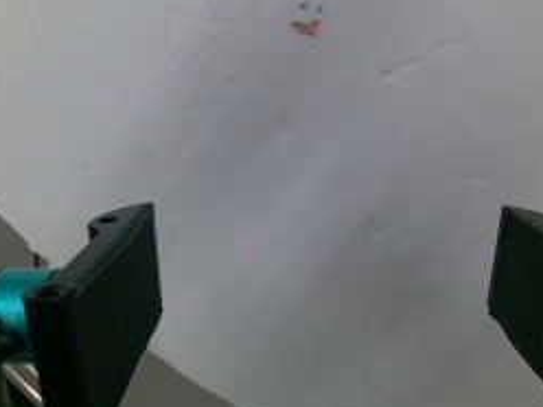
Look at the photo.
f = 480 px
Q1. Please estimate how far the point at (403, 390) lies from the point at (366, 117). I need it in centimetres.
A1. 8.8

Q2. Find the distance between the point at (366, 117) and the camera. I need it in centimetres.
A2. 13.7

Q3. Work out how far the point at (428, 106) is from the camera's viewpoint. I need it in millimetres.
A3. 132

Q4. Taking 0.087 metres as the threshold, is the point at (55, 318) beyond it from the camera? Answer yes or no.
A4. No.

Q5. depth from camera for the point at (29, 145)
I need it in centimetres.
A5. 16.9

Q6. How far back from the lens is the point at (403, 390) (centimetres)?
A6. 15.2

